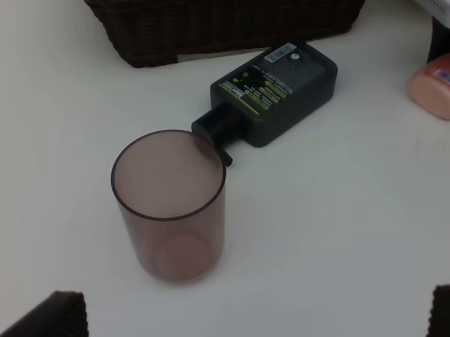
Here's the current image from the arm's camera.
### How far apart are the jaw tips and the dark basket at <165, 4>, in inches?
15.3in

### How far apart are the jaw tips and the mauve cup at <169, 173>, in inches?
10.2in

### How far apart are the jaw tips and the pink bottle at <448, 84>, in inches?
15.9in

